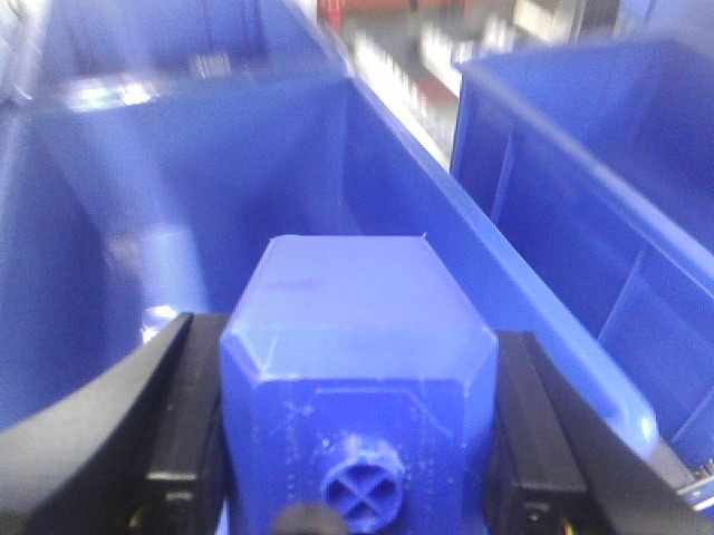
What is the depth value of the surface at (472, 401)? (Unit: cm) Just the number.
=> 8.3
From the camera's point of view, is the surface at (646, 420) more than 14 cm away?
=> Yes.
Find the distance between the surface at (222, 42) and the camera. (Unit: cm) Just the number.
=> 92.2
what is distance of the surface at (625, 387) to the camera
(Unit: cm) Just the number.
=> 30.5
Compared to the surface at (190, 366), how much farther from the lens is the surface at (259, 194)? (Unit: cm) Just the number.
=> 56.3
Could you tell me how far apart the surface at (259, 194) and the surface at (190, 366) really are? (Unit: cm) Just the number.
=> 57.3
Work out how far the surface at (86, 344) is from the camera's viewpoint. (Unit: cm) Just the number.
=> 50.6
